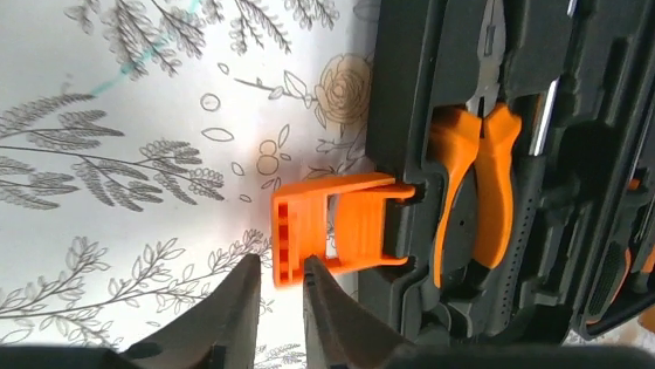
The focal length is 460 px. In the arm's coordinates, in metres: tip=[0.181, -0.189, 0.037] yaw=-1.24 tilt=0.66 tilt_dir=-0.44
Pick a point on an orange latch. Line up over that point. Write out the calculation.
Orange latch: at (300, 203)
Going straight down, the gripper lands at: (275, 261)
Error right in the picture: about 0.009 m
Error up in the picture: about 0.018 m
Picture right, in the arm's axes = (cos(yaw), sin(yaw)) = (cos(-1.24), sin(-1.24)) = (0.325, -0.946)
Picture up, in the arm's axes = (-sin(yaw), cos(yaw)) = (0.946, 0.325)
Move = error right * picture right + error up * picture up = 0.009 * (0.325, -0.946) + 0.018 * (0.946, 0.325) = (0.020, -0.003) m
New position = tip + move = (0.181, -0.189) + (0.020, -0.003) = (0.201, -0.192) m
Length of the move = sqrt(0.020^2 + (-0.003)^2) = 0.02022 m
Lined up to begin with (within 0.02 m)? 0.02022 >= 0.02, so no
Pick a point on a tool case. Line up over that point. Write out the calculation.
Tool case: at (577, 270)
Going straight down, the gripper lands at: (275, 261)
Error right in the picture: about 0.185 m
Error up in the picture: about -0.056 m
Picture right, in the arm's axes = (cos(yaw), sin(yaw)) = (cos(-1.24), sin(-1.24)) = (0.325, -0.946)
Picture up, in the arm's axes = (-sin(yaw), cos(yaw)) = (0.946, 0.325)
Move = error right * picture right + error up * picture up = 0.185 * (0.325, -0.946) + (-0.056) * (0.946, 0.325) = (0.007, -0.193) m
New position = tip + move = (0.181, -0.189) + (0.007, -0.193) = (0.188, -0.382) m
Length of the move = sqrt(0.007^2 + (-0.193)^2) = 0.193 m
Lined up to begin with (within 0.02 m)? 0.193 >= 0.02, so no
